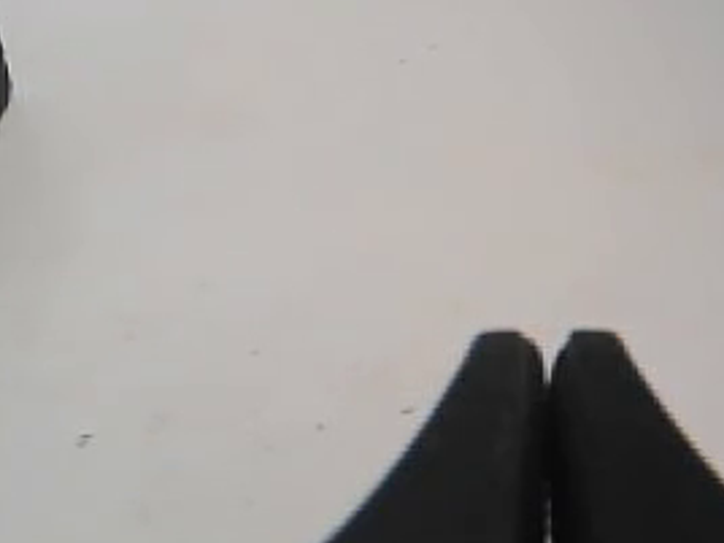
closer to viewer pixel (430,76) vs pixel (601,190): Pixel (601,190).
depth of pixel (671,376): 14 inches.
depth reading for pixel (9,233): 18 inches.
